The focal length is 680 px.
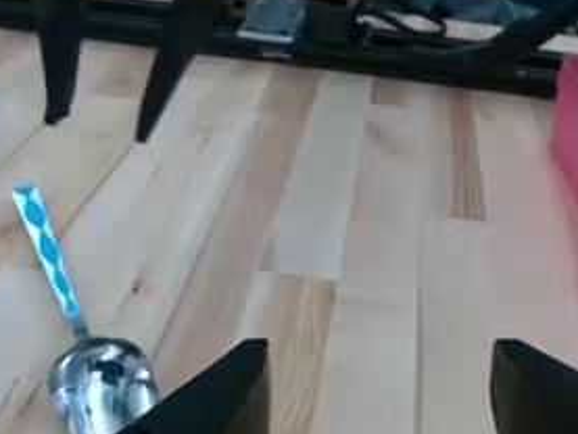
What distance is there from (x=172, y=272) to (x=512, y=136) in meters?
0.301

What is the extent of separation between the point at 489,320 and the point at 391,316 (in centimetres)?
5.2

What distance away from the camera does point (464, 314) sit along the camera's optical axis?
1.147ft

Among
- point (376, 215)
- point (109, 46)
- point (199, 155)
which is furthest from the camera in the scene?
point (109, 46)

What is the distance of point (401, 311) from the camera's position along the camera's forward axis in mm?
348

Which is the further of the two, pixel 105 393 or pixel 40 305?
pixel 40 305

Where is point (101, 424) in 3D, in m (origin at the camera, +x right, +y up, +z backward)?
(-0.075, -0.084, -0.271)

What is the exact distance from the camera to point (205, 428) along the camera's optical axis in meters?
0.073

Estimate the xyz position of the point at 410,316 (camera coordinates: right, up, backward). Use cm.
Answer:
(6.3, -5.2, -34.7)

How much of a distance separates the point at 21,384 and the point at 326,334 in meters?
0.140

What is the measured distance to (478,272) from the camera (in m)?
0.382

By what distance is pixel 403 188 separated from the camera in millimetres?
452

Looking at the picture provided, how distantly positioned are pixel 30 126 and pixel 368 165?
0.240 m

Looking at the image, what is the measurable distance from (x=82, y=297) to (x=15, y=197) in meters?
0.090

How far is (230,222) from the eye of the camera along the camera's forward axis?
1.334ft

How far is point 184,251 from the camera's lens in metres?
0.380

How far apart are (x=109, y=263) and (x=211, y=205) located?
0.079m

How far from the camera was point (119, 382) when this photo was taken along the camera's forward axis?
11.15 inches

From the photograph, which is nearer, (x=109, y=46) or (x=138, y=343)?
(x=138, y=343)

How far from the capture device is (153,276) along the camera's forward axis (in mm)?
361

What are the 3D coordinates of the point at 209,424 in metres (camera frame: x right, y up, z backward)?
(-0.009, -0.023, -0.075)

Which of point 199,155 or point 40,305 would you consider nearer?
point 40,305

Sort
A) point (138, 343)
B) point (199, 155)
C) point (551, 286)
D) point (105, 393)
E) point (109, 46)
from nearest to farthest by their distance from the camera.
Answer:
point (105, 393) < point (138, 343) < point (551, 286) < point (199, 155) < point (109, 46)
